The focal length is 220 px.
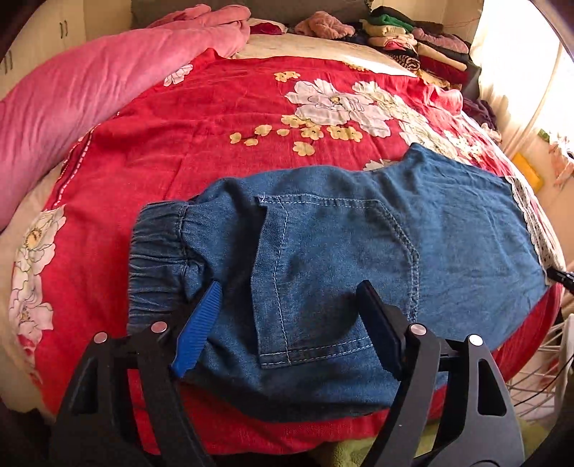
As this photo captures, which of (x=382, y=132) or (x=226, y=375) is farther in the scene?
(x=382, y=132)

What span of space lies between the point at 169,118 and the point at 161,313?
0.829 feet

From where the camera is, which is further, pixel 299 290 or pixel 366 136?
pixel 366 136

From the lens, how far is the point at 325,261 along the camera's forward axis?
127 mm

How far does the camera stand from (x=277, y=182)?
14.4 cm

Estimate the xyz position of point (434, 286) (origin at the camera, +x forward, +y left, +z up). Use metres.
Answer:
(0.137, -0.113, -0.043)

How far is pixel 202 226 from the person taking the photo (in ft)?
0.343

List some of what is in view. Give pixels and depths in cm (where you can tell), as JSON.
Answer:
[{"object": "pants", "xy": [341, 251], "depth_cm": 13.5}, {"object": "bedspread", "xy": [215, 143], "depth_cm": 22.0}, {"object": "rolled quilt", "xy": [72, 89]}]

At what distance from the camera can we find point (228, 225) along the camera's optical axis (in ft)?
0.372

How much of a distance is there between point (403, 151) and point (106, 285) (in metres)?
0.336

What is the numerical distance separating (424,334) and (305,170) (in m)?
0.132

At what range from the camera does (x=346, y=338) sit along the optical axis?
102 mm

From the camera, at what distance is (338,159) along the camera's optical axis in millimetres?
215

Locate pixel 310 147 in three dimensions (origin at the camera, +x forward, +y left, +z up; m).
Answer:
(0.221, -0.025, 0.086)

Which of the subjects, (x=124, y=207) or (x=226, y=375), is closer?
(x=226, y=375)

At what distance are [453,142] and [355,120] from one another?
0.798 feet

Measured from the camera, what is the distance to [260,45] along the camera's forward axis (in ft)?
2.398

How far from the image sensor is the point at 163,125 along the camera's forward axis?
0.222m
